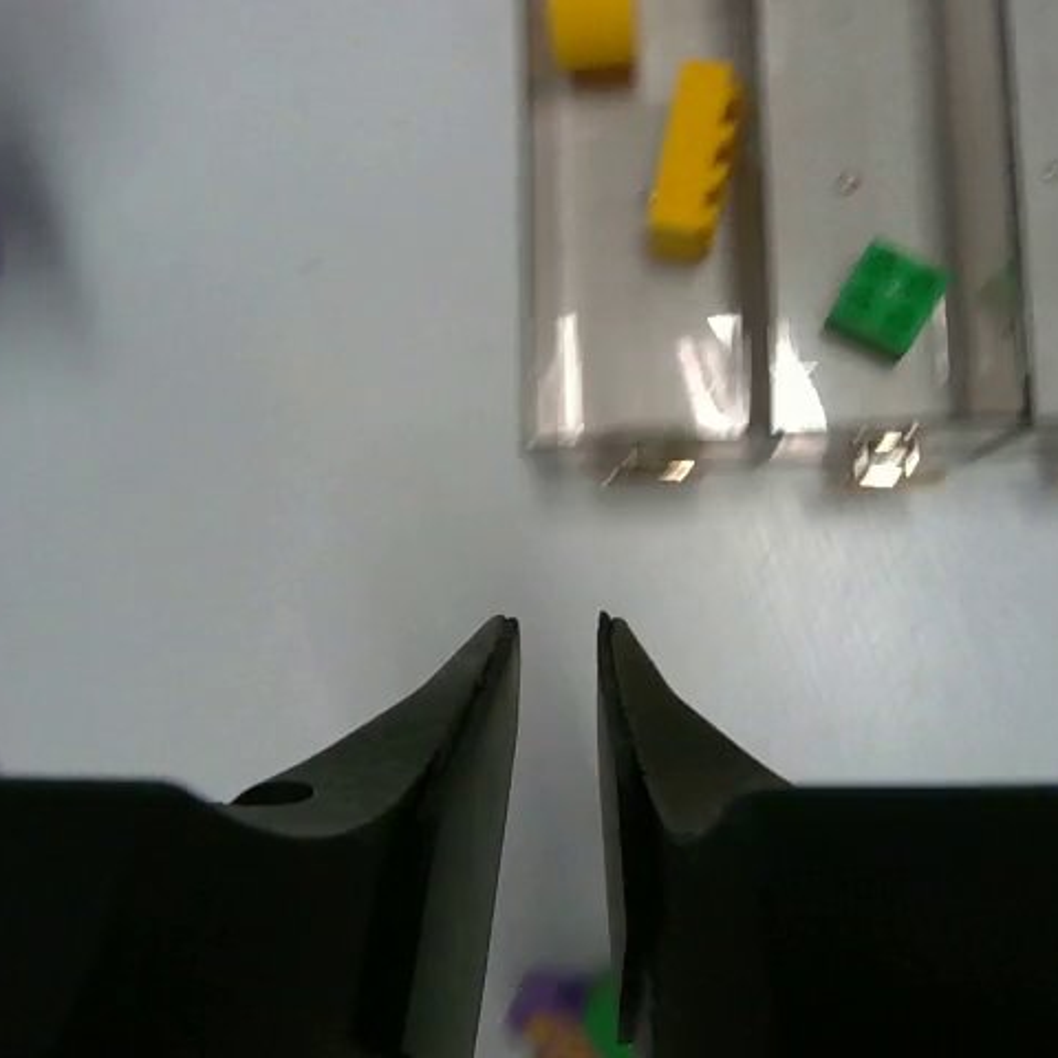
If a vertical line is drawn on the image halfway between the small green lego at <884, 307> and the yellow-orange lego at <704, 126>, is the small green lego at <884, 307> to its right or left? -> right
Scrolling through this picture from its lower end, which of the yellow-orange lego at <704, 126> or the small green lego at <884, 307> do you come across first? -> the small green lego
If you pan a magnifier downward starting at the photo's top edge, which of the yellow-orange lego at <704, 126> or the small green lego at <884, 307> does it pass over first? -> the yellow-orange lego
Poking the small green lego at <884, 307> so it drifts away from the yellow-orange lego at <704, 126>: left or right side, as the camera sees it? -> left
